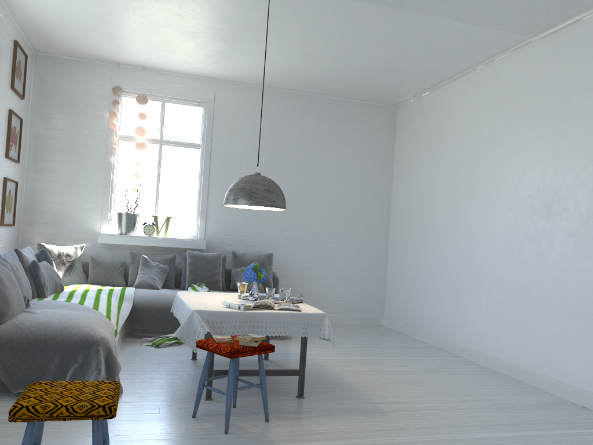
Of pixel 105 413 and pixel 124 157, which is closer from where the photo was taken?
pixel 105 413

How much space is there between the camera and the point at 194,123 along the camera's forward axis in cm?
781

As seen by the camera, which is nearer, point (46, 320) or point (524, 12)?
point (46, 320)

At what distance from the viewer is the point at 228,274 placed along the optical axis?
24.6 ft

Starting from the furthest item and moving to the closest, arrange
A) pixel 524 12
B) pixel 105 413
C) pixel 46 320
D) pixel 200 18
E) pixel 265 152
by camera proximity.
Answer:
1. pixel 265 152
2. pixel 200 18
3. pixel 524 12
4. pixel 46 320
5. pixel 105 413

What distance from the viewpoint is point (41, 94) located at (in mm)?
7162

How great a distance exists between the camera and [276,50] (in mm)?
6472

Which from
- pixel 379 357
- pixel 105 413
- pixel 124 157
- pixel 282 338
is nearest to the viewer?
pixel 105 413

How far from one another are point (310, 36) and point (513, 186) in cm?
288

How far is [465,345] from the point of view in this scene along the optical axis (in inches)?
251

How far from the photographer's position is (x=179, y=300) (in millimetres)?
4762

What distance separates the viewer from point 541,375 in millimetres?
5122

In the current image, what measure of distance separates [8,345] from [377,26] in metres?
4.65

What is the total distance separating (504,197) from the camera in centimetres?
587

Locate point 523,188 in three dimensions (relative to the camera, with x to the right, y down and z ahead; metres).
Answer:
(2.47, -0.47, 5.58)

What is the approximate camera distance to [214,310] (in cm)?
406

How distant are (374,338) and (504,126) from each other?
3.30 m

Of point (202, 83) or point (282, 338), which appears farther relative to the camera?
point (202, 83)

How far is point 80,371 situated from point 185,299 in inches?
41.2

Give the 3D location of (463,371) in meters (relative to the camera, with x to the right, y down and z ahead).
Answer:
(1.83, 1.53, 5.62)

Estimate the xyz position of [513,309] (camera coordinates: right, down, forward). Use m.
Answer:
(2.37, 0.85, 5.59)

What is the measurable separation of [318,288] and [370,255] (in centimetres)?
105

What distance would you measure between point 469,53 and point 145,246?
509 cm
